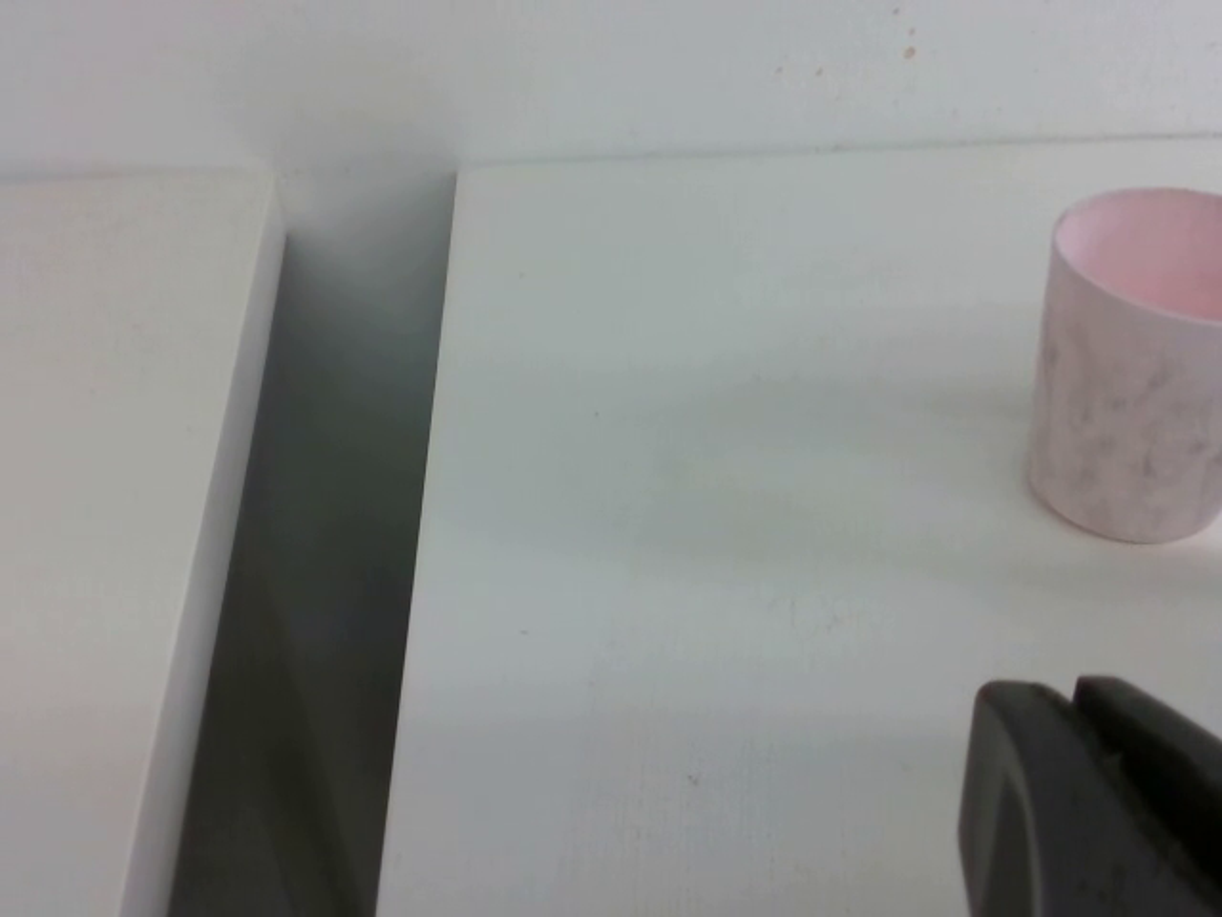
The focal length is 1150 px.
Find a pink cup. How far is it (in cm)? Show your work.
Pixel: (1127, 430)
Edges: (1125, 191), (1125, 539)
Apparent span = 539 - 191 = 348 px
Real span ≈ 10.3 cm
Depth = focal length × real span / apparent span = 1150 × 10.3 / 348 = 34.0 cm
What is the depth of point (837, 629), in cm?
32.7
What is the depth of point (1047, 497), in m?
0.358
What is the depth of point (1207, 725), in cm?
30.0
